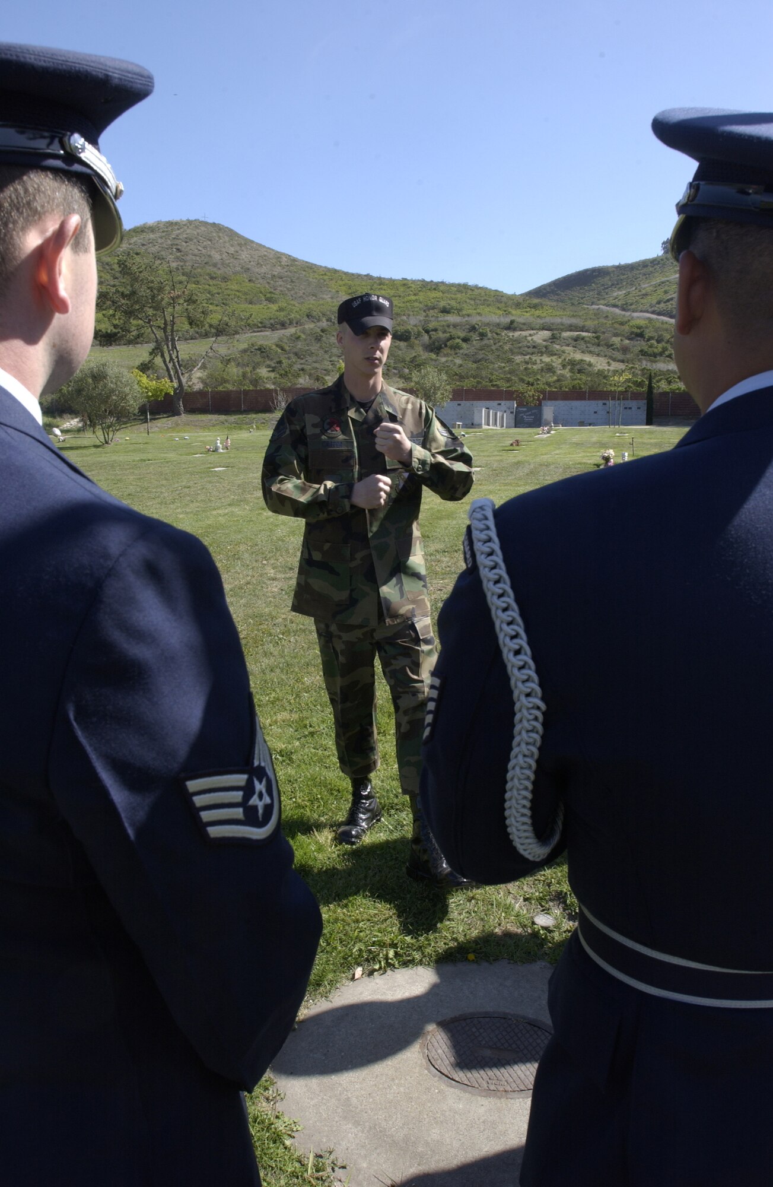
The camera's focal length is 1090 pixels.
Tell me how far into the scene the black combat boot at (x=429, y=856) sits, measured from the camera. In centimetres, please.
316.8cm
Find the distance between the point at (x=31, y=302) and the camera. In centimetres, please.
156.2cm
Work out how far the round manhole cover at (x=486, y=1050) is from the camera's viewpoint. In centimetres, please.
259.6cm
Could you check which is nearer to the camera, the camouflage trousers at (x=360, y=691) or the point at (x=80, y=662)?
The point at (x=80, y=662)
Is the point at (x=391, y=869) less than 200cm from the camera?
No
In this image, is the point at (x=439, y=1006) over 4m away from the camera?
No
